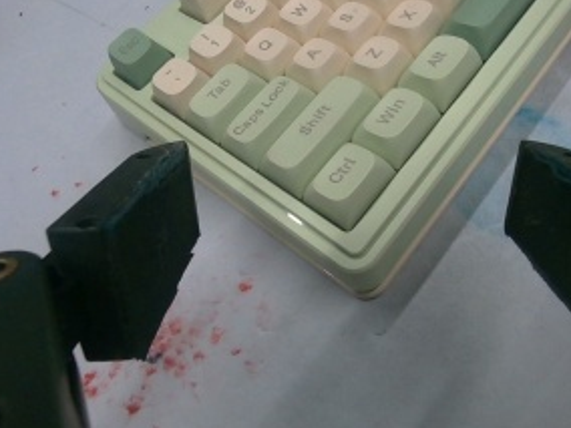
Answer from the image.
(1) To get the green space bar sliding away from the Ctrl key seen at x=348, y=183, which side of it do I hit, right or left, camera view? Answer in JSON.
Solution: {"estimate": "left"}
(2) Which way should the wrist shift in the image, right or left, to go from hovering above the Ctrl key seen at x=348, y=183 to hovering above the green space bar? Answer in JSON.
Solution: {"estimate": "right"}
